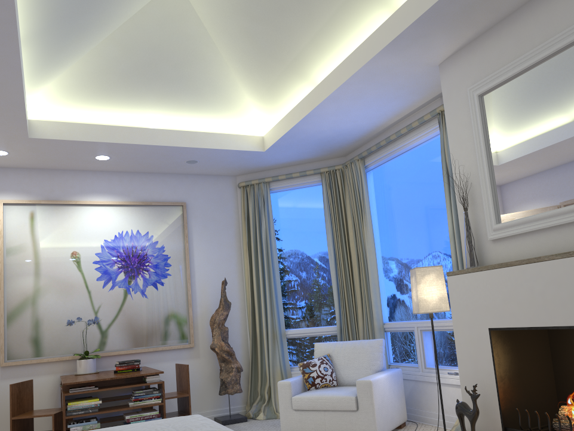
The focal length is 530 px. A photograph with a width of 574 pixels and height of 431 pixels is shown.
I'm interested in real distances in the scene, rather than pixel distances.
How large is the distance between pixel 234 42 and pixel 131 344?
2.87 meters

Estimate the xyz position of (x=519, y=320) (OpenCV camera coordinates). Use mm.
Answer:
(1236, 555, 2775)

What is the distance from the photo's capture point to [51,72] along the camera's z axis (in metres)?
4.03

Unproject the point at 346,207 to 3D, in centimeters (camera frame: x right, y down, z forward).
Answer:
(59, -8, 520)

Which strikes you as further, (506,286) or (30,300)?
(30,300)

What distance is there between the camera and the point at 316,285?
535cm

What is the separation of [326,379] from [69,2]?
3201 millimetres

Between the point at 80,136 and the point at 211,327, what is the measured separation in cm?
212

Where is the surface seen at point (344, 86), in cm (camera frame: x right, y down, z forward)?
(41, -90, 375)

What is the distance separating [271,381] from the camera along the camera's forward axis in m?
5.16

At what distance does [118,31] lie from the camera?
405 cm

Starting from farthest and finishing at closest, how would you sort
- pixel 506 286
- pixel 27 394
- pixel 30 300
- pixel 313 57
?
pixel 30 300 > pixel 27 394 > pixel 313 57 > pixel 506 286

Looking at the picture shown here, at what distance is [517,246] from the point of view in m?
2.92

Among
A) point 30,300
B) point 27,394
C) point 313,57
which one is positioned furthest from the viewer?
point 30,300

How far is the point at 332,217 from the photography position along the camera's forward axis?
5.28m

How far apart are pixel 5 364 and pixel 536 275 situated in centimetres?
422

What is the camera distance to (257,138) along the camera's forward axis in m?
5.02

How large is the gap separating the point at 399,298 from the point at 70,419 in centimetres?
296

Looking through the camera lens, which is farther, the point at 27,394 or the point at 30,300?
the point at 30,300

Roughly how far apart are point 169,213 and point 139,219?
0.31 meters

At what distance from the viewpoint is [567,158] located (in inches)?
104

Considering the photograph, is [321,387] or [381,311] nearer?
[321,387]

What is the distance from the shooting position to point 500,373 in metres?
2.93
